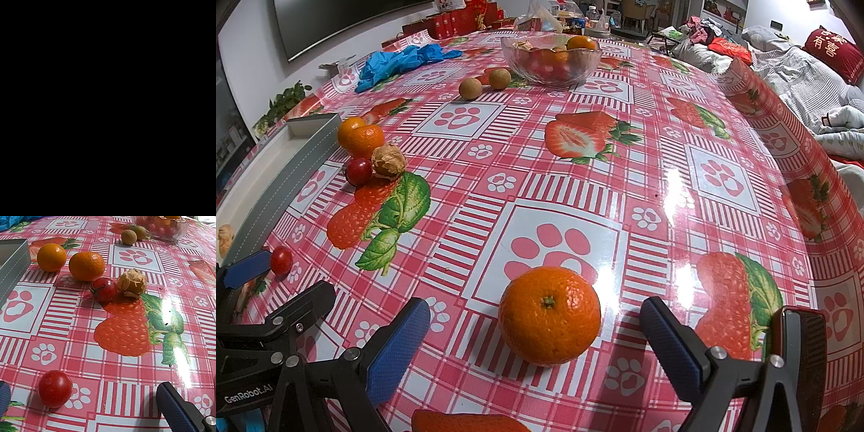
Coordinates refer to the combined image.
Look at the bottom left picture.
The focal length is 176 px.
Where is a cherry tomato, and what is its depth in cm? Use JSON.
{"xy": [55, 388], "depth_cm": 9.7}
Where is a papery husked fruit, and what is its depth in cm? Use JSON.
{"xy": [132, 283], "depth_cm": 15.2}
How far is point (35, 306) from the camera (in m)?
0.162
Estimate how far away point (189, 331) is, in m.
0.145
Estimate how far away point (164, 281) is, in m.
0.190
